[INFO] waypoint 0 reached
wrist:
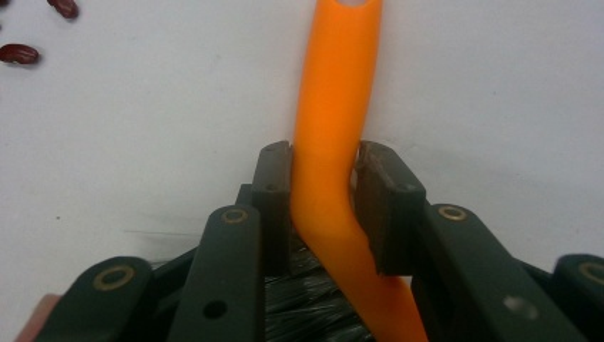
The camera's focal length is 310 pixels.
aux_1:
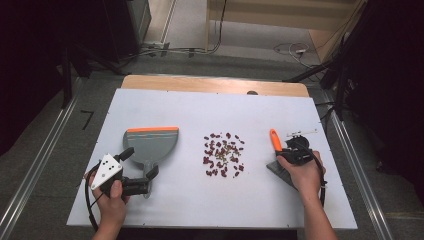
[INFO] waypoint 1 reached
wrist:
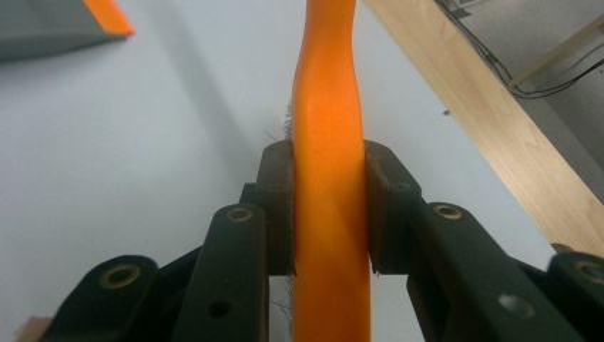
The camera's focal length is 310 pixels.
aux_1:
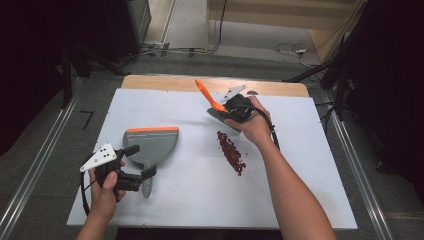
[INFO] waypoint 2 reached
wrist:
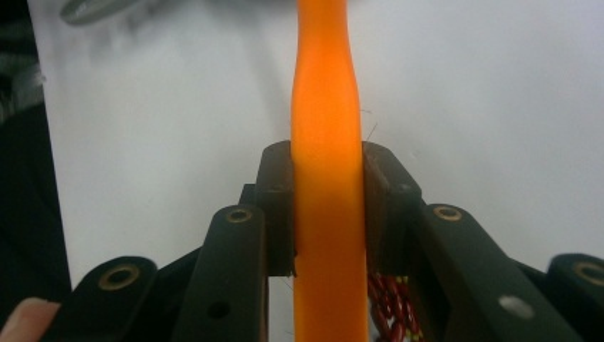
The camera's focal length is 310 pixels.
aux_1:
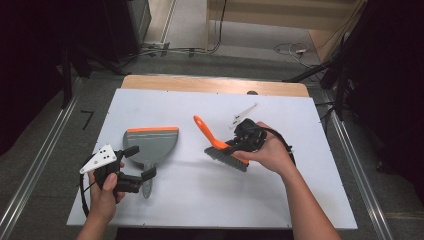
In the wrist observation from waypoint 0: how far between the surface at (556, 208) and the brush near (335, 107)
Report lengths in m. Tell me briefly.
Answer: 0.083 m
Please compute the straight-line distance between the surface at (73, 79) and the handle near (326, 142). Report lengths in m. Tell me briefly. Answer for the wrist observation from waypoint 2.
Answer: Roughly 0.273 m in a straight line.
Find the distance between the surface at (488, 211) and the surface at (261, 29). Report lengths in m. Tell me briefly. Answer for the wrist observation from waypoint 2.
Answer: Close to 0.200 m.
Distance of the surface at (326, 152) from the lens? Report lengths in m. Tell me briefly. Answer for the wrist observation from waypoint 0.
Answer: 0.090 m, roughly.
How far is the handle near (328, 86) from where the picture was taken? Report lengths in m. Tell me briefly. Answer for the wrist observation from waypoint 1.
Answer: Estimated at 0.080 m.
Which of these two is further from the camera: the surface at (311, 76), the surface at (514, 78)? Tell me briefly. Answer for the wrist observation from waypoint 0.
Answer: The surface at (514, 78), by depth.
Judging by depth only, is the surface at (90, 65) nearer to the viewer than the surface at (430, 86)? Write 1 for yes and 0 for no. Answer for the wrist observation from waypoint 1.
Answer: 1
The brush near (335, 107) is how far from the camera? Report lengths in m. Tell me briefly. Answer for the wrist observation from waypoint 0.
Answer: Close to 0.090 m.
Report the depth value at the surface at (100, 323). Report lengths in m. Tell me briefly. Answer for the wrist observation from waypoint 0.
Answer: Approximately 0.046 m.
